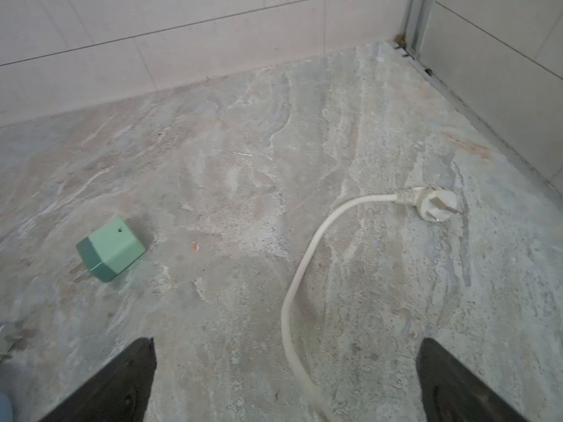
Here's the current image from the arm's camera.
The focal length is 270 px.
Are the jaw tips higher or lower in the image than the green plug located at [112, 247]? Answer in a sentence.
In the image, the jaw tips appear lower than the green plug located at [112, 247].
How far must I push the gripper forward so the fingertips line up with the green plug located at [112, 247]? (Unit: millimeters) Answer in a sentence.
Looking down the gripper's axis, the fingertips are behind the green plug located at [112, 247] by 142 mm.
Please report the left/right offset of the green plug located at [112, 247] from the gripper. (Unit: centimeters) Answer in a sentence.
Laterally, the green plug located at [112, 247] lies away from the gripper tips by 14.9 cm to the left.
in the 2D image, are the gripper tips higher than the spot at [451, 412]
Yes.
